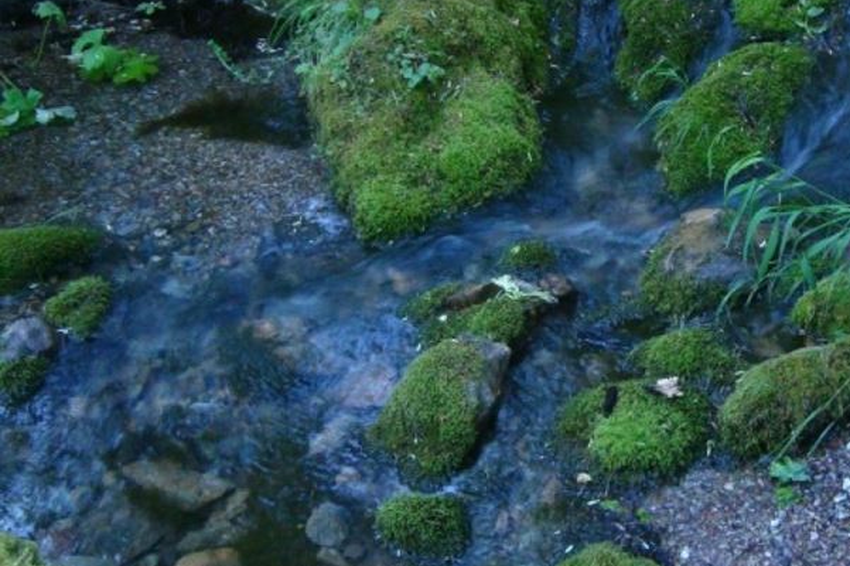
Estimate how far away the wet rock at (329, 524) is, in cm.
430.5
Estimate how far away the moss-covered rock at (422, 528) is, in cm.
421.1
